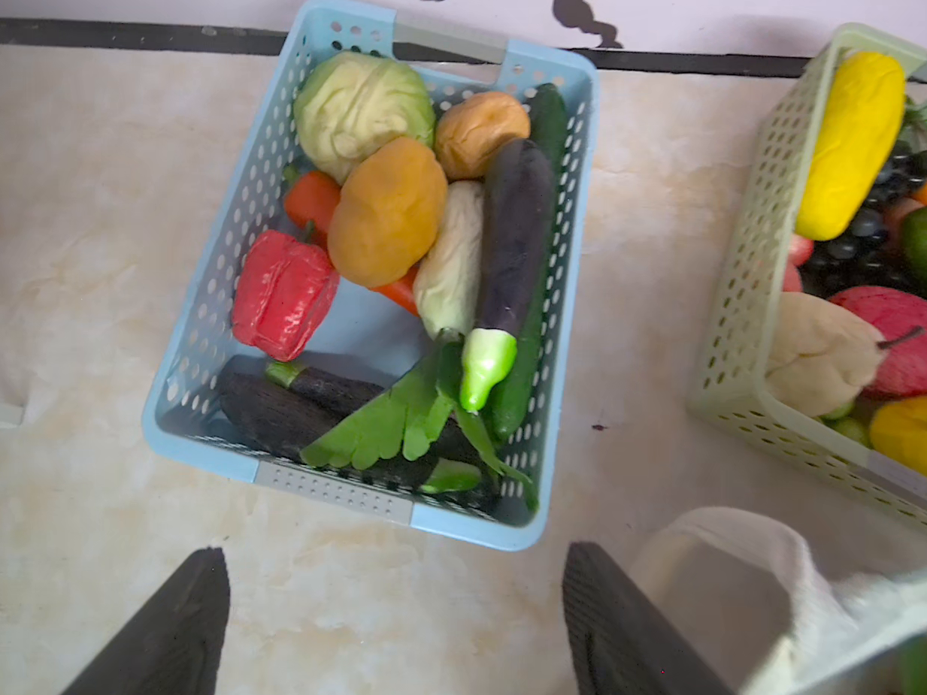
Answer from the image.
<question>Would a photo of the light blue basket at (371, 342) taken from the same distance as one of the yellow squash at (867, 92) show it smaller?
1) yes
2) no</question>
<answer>2) no</answer>
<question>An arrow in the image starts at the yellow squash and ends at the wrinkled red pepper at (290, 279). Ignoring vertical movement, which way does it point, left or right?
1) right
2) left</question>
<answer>2) left</answer>
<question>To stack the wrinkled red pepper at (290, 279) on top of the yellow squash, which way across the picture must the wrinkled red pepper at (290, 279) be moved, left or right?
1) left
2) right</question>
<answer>2) right</answer>
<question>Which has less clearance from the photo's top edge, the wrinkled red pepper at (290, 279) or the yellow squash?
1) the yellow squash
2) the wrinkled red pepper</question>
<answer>1) the yellow squash</answer>
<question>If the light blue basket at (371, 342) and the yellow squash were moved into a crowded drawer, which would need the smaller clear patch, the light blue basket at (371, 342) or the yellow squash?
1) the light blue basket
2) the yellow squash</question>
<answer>2) the yellow squash</answer>
